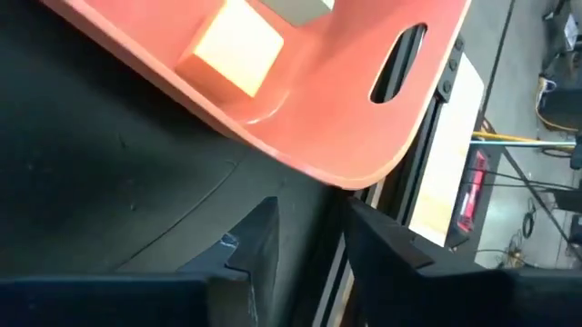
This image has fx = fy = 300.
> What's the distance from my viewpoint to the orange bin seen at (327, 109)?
Looks like 149 mm.
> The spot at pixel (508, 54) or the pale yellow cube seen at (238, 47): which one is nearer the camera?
The pale yellow cube seen at (238, 47) is in front.
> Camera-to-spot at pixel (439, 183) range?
Depth: 295 mm.
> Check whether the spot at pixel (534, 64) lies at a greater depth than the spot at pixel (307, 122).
yep
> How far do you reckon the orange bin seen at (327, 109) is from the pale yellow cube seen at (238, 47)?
Somewhere around 53 mm.
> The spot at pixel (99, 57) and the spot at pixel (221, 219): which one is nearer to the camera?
The spot at pixel (99, 57) is in front.
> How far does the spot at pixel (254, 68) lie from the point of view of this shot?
124 mm from the camera.
